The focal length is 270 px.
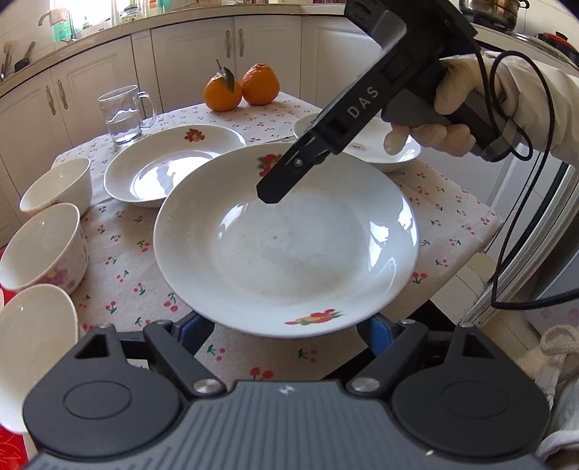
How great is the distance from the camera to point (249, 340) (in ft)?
0.568

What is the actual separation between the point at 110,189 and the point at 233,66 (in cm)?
111.8

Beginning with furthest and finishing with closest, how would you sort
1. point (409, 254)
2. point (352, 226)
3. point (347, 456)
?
1. point (352, 226)
2. point (409, 254)
3. point (347, 456)

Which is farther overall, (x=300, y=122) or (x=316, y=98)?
(x=316, y=98)

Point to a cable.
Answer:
[543,159]

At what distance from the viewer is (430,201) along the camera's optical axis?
0.946 feet

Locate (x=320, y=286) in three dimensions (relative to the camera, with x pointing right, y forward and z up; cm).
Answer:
(2.0, 16.2, -2.6)

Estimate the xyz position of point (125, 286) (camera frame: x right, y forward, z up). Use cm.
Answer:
(-13.8, 20.0, -3.7)

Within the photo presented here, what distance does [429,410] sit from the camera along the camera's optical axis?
0.149ft

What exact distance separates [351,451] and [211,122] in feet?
1.674

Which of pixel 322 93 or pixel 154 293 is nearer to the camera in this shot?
pixel 154 293

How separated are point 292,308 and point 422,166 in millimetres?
315

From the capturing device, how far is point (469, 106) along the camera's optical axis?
14.1cm

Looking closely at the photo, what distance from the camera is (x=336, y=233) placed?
189 millimetres

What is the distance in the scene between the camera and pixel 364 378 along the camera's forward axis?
62 millimetres

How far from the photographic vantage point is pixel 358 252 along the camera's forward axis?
17.8 cm

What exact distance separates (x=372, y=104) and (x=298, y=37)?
1397 millimetres

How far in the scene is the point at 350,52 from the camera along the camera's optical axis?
0.926 meters
